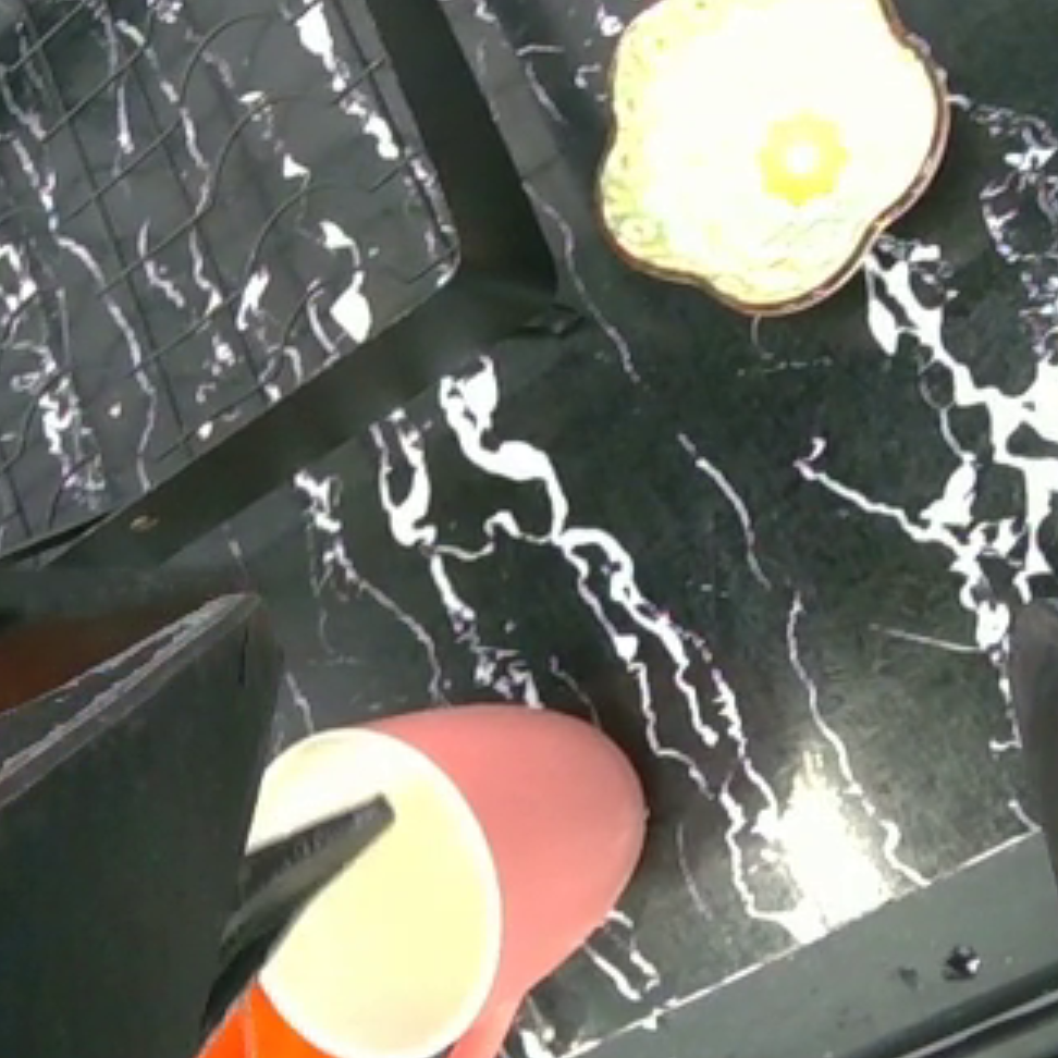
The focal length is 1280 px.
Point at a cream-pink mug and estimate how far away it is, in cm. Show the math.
Location: (507, 853)
Opposite edges: (301, 1031), (532, 710)
Size in the image = sqrt((532 - 301)**2 + (1031 - 710)**2) = 395 px
Actual size ~ 10.2 cm
Depth = focal length * actual size / size in the image = 1280 * 10.2 / 395 = 33.1 cm
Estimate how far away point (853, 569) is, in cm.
36.8
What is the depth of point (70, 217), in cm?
51.7
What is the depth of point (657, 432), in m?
0.397
